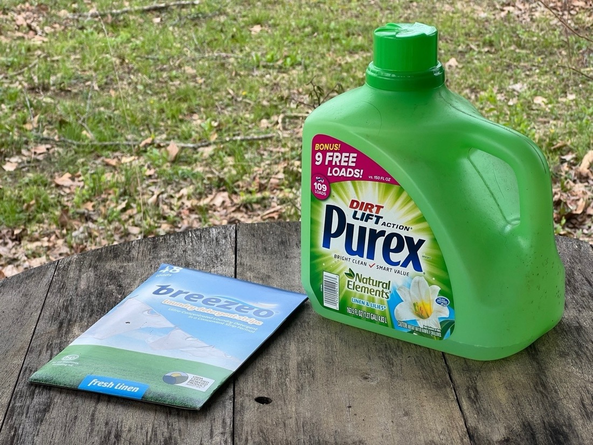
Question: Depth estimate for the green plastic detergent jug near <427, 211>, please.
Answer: Around 96.2 centimetres

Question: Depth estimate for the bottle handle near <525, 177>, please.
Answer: Around 94.0 centimetres

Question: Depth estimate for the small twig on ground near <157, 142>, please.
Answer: Around 254.8 centimetres

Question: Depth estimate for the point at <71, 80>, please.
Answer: Around 296.6 centimetres

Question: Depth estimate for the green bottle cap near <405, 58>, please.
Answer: Around 95.3 centimetres

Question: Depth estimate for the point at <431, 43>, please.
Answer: Around 95.1 centimetres

